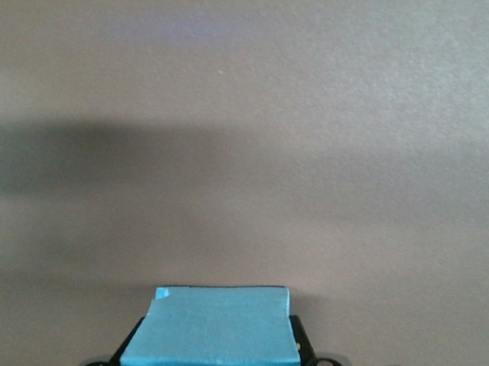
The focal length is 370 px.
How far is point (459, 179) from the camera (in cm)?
15.7
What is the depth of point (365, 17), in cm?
14.5
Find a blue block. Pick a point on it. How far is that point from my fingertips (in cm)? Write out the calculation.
Where the fingertips would meet: at (220, 330), depth ≈ 16.4 cm
Blue block: at (211, 356), depth ≈ 12.1 cm
Forward = object depth − fingertip depth = 12.1 − 16.4 = -4.3 cm
Right of the fingertips ≈ 0.0 cm
Down from the fingertips ≈ -0.7 cm
Distance = √(forward² + right² + down²) = √((-4.3)² + 0.0² + (-0.7)²) = 4.4 cm
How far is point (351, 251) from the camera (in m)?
0.165
